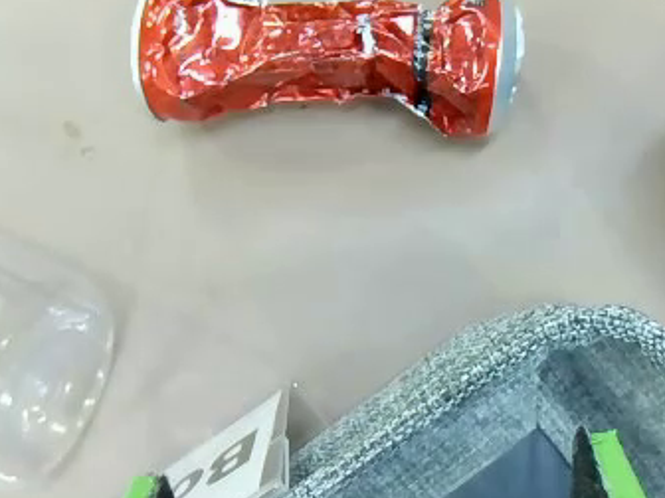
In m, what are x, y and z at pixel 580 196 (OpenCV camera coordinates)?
(0.088, -0.019, 0.245)

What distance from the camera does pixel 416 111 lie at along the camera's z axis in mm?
238

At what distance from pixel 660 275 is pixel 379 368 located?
0.106 metres

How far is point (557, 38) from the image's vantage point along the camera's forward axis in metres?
0.254

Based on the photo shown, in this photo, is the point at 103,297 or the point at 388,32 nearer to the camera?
the point at 388,32

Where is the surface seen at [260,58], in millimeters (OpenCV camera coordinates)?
(-23, -62, 226)

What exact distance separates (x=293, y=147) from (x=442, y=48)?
0.240ft

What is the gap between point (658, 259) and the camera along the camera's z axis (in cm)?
23.7

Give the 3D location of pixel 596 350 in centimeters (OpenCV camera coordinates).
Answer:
(6.9, 2.6, 17.9)

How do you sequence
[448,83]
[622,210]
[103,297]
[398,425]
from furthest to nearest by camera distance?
1. [103,297]
2. [622,210]
3. [448,83]
4. [398,425]

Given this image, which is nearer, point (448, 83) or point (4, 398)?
point (448, 83)

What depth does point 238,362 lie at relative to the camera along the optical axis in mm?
256

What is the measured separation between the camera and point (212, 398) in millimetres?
256

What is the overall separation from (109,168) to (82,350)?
0.073 metres

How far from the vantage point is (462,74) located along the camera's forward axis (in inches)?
8.43

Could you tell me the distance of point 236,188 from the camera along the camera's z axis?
0.872ft

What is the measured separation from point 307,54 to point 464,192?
0.245 ft

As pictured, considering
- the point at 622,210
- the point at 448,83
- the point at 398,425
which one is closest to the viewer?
the point at 398,425

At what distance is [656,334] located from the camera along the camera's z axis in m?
0.157

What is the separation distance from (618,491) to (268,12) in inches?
7.10

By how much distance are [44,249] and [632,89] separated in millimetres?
237

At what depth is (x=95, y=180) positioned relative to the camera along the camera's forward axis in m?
0.276
